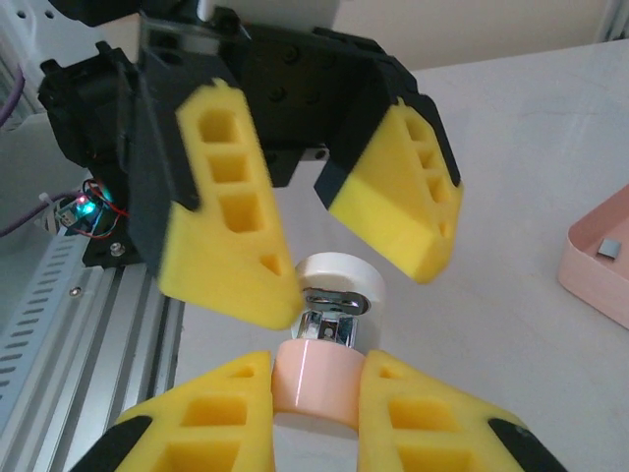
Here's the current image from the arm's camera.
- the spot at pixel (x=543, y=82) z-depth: 0.545 m
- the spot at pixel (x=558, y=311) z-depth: 0.277 m
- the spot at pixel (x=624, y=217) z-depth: 0.329 m
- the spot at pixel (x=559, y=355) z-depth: 0.254 m
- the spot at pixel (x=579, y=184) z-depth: 0.376 m
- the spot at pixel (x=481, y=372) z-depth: 0.251 m
